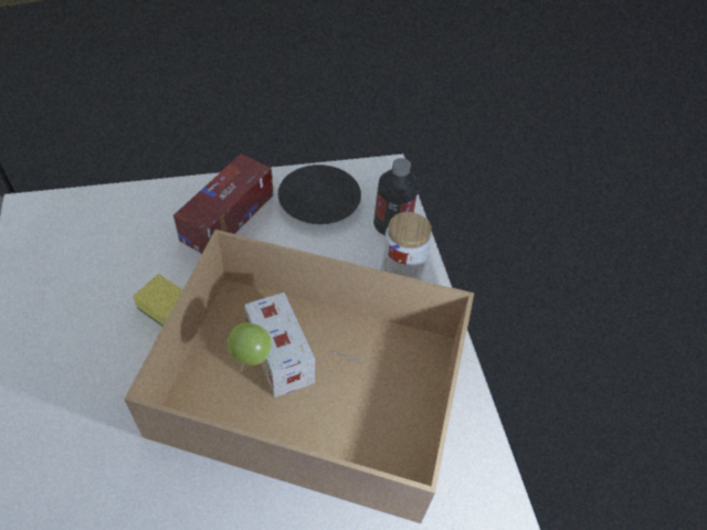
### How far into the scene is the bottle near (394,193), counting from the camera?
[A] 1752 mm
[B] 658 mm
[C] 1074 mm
C

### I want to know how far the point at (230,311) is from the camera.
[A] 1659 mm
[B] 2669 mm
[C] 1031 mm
C

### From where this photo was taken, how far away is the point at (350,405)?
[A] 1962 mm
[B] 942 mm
B

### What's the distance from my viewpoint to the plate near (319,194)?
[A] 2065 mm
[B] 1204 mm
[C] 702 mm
B

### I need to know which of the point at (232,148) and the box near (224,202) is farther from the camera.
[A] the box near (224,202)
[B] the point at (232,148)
B

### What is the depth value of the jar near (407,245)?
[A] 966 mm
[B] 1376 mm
A

